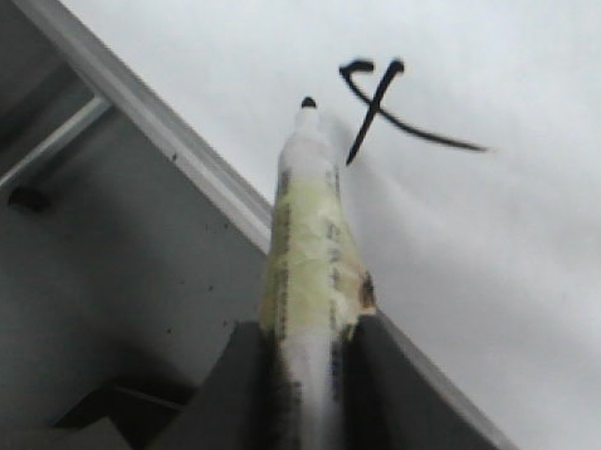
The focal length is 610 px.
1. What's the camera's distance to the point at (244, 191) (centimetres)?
roughly 24.8 cm
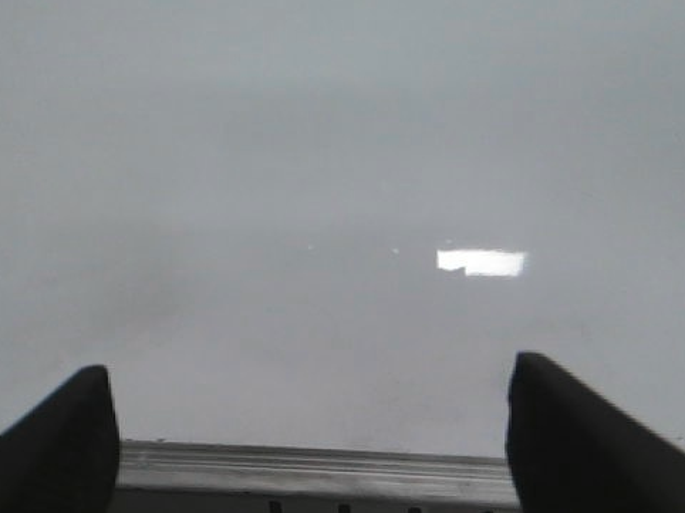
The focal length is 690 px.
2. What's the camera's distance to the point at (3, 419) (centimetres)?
roughly 29.4 cm
